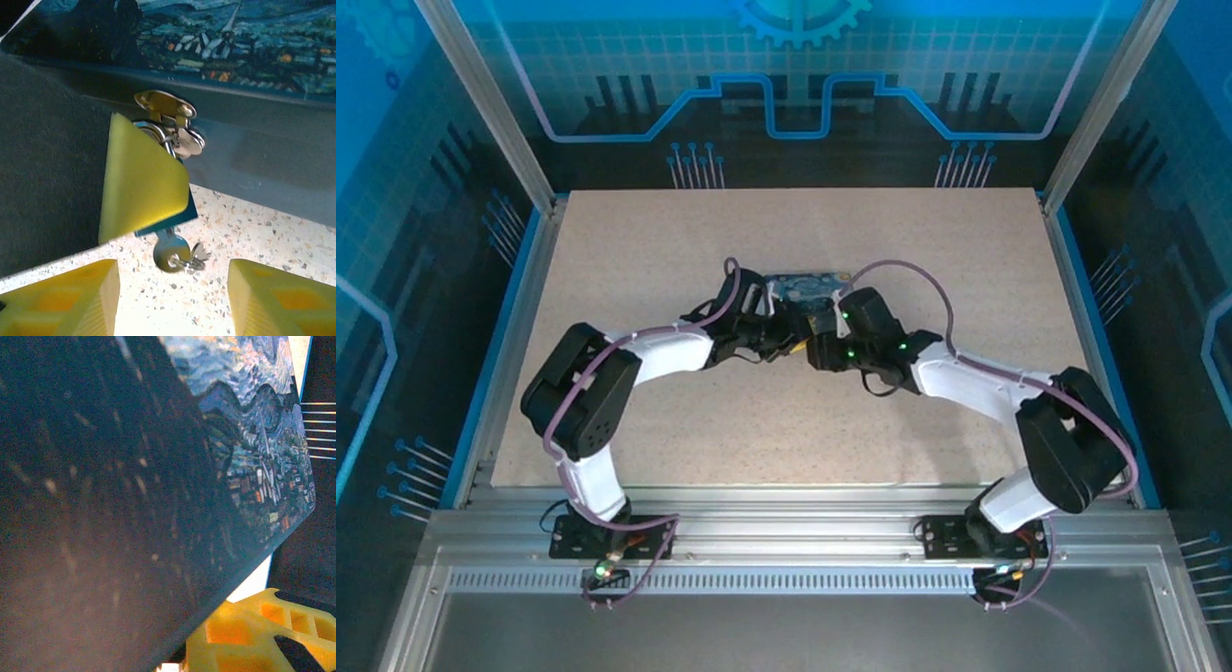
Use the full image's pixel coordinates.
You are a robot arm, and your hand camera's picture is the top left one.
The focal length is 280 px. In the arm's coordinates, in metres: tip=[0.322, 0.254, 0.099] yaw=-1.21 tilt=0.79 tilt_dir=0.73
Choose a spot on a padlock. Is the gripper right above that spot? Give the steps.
Padlock: at (180, 214)
Where the gripper would land: (220, 259)
Offset right in the picture ≈ 0.003 m
Offset up in the picture ≈ 0.019 m
Picture right, in the arm's axes = (cos(yaw), sin(yaw)) = (cos(-1.21), sin(-1.21)) = (0.353, -0.936)
Picture up, in the arm's axes = (-sin(yaw), cos(yaw)) = (0.936, 0.353)
Move = offset right * picture right + offset up * picture up = 0.003 * (0.353, -0.936) + 0.019 * (0.936, 0.353) = (0.019, 0.004) m
Target = tip + move = (0.322, 0.254) + (0.019, 0.004) = (0.341, 0.258) m
Distance to move = sqrt(0.019^2 + 0.004^2) = 0.019 m
Lined up (within 0.02 m)? 0.019 < 0.02, so yes
